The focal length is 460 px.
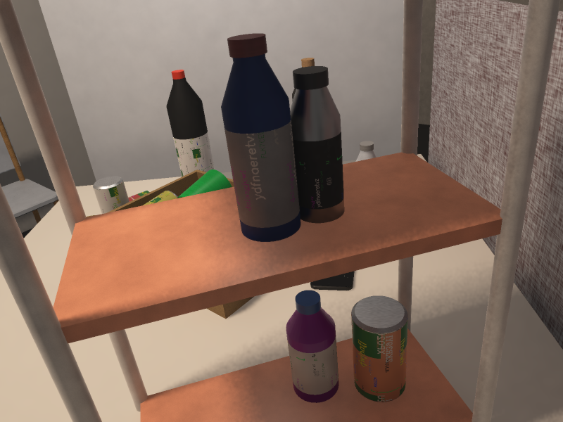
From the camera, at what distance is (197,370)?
2.235 feet

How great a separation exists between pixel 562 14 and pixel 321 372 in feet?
1.881

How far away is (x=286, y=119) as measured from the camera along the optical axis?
1.238 ft

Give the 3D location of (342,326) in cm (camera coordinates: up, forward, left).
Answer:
(-18.2, 73.0, -9.6)

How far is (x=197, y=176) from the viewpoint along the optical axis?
1167mm

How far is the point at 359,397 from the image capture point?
0.591m

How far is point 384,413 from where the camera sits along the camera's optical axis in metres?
0.567

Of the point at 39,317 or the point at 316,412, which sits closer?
the point at 39,317

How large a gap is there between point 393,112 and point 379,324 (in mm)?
1031

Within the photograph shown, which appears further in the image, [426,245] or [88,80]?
[88,80]

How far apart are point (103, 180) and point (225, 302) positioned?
779 mm

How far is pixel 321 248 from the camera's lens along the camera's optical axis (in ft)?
1.304

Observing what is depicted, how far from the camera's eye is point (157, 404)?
24.22 inches

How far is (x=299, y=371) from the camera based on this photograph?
573mm

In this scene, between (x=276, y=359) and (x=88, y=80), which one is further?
(x=88, y=80)

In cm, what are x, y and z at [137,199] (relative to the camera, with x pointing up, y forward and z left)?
(2.6, 105.2, 32.6)

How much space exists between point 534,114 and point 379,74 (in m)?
1.080
